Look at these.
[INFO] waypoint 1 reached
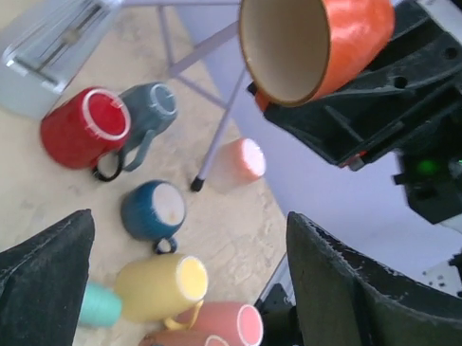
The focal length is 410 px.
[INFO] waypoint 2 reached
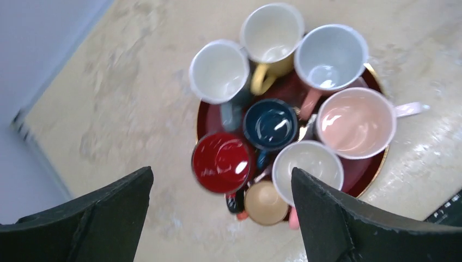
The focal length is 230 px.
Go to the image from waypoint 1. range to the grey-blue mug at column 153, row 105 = 54.7 centimeters
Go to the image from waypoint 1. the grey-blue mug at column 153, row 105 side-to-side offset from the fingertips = Left: 6.9 centimeters
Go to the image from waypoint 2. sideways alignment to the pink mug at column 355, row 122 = Right: 16.5 centimeters
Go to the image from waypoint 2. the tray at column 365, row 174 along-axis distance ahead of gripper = 10.4 centimeters
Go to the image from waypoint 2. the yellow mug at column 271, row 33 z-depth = 32.4 centimeters
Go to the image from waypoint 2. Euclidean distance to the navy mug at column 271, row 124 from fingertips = 23.3 centimeters
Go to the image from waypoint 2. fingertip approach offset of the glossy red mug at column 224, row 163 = 11.8 centimeters
